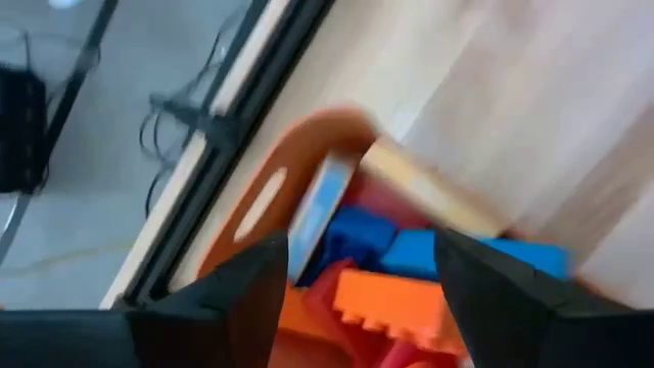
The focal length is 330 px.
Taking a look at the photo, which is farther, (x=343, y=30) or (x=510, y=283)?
(x=343, y=30)

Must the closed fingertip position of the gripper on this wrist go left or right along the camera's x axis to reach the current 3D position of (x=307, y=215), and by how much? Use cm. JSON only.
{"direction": "left", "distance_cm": 2.3}

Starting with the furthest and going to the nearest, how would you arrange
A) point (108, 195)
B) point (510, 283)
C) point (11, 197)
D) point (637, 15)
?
1. point (11, 197)
2. point (108, 195)
3. point (637, 15)
4. point (510, 283)

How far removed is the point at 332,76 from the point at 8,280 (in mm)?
2120

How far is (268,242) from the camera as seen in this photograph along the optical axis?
92 millimetres

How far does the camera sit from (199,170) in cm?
24.1

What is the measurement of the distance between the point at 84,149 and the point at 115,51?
0.44 m

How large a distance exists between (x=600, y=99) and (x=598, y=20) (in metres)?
0.04

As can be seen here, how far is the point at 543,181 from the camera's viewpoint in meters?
0.20

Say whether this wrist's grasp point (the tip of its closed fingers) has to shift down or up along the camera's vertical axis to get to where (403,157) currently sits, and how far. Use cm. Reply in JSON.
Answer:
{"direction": "up", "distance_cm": 3.3}

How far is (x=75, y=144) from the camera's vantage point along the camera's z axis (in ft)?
4.66

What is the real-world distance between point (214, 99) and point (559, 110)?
0.730 ft

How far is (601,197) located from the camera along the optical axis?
18.9 centimetres

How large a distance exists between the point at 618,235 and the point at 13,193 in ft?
6.93

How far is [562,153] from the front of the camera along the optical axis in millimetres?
194

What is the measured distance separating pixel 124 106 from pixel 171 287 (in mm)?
1343

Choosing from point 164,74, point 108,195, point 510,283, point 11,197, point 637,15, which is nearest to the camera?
point 510,283

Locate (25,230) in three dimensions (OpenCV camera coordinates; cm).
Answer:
(-142.9, 20.5, 153.3)

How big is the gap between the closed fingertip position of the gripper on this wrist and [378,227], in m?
0.06

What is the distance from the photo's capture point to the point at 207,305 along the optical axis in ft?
0.19

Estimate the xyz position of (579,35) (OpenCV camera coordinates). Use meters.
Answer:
(0.145, -0.088, 0.190)

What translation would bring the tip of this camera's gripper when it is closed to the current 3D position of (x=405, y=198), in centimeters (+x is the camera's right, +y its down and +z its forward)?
(2.8, -1.3, 5.7)

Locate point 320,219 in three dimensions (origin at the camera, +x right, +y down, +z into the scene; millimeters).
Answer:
(-5, 18, 180)

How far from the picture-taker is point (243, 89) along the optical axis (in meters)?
0.23

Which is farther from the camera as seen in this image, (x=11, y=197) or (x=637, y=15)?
(x=11, y=197)

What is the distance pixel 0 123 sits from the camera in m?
1.33

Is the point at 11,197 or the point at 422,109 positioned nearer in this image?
the point at 422,109
